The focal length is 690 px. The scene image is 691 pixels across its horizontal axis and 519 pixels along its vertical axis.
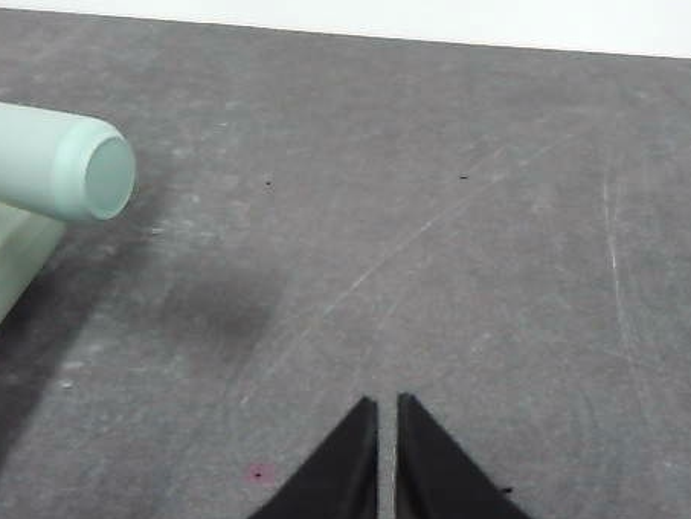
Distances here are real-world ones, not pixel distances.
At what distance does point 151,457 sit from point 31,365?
0.240ft

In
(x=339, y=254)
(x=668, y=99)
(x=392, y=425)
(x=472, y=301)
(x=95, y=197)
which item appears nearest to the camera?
(x=95, y=197)

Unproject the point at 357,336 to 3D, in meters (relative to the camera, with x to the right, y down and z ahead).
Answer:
(0.006, 0.035, 0.313)

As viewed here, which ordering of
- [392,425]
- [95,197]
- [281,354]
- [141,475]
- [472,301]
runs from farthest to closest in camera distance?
[472,301] → [281,354] → [392,425] → [141,475] → [95,197]

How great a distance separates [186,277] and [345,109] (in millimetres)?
233

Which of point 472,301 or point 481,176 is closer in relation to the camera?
point 472,301

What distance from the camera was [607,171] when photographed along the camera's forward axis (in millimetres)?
459

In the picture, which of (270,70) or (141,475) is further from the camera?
(270,70)

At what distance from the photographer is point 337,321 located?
0.321 metres

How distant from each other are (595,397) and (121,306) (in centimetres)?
21.5

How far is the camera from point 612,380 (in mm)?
295

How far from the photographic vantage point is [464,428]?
0.271 metres

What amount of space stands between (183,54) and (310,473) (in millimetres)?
569

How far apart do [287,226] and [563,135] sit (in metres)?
0.241

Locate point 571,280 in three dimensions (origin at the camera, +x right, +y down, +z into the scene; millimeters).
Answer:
(118, 11, 355)

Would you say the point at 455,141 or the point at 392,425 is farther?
the point at 455,141

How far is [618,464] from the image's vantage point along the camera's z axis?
25.8cm

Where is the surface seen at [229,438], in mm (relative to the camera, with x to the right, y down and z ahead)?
(-43, 67, 263)

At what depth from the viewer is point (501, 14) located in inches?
25.40

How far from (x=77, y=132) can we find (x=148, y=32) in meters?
0.495

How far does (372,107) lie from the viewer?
531 mm

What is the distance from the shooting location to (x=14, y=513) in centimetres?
23.4

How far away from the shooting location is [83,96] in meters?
0.519
